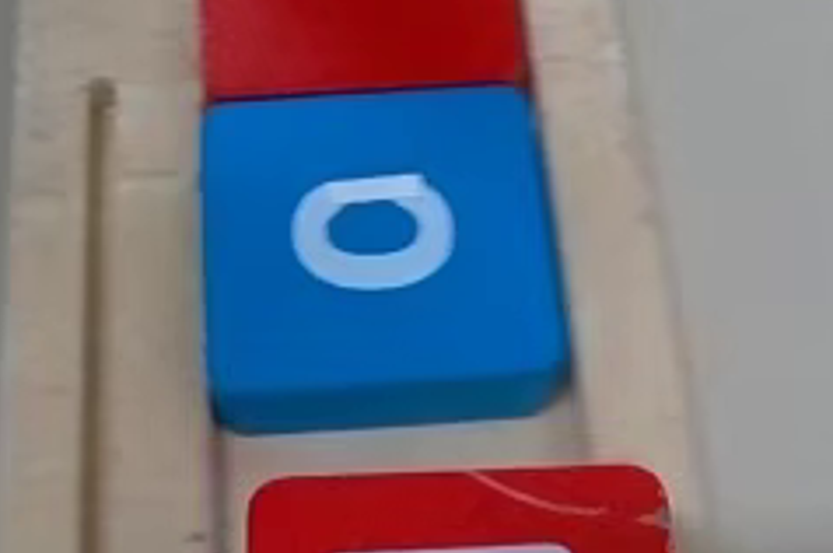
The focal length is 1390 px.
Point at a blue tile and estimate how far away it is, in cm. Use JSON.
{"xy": [372, 225], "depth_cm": 12.3}
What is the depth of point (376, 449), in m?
0.122
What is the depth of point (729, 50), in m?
0.142
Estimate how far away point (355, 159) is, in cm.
12.6
